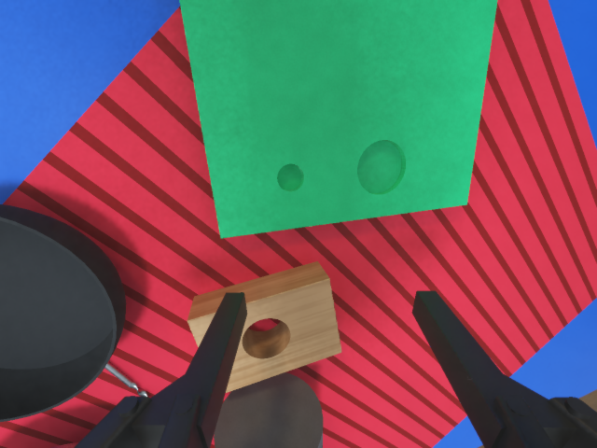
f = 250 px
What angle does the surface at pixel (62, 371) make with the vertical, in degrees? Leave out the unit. 26
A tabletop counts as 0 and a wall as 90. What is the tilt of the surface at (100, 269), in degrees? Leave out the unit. 87
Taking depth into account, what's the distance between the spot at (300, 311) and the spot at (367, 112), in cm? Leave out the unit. 12
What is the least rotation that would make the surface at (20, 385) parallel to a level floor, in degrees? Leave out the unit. 70
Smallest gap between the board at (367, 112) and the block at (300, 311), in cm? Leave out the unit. 3
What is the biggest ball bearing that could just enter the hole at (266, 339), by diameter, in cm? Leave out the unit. 3
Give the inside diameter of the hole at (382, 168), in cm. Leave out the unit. 3
